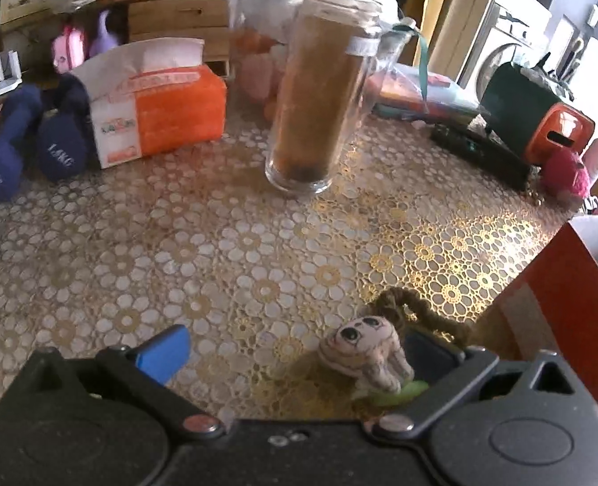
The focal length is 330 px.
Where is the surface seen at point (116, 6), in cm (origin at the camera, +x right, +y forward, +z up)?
(-78.5, 98.9, 102.6)

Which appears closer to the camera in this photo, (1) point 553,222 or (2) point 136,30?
(1) point 553,222

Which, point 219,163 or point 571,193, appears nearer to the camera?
point 219,163

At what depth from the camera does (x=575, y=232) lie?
0.585 ft

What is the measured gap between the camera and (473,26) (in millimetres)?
1187

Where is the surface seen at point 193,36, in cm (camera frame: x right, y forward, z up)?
(-47.3, 122.7, 92.8)

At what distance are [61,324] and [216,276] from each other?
0.12 metres

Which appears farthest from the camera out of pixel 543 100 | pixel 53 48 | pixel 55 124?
pixel 53 48

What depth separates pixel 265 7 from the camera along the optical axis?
265 mm

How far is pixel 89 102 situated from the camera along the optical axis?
246 millimetres

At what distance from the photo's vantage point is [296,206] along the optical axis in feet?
0.99

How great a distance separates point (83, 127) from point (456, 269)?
376 mm

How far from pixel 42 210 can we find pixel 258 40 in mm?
295

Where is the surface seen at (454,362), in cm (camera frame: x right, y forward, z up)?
(5.1, 9.5, -3.9)

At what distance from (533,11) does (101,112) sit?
89.88 inches

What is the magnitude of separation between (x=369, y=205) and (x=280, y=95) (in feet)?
0.45

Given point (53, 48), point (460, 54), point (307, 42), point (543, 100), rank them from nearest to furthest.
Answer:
point (307, 42) → point (543, 100) → point (53, 48) → point (460, 54)

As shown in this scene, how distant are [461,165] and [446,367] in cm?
40.1

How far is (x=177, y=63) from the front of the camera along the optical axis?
0.28m

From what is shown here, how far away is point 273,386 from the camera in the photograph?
19.3cm

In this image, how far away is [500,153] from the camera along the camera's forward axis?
0.42 metres

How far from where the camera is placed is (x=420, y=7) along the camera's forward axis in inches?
43.30

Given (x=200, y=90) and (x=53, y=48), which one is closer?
(x=200, y=90)
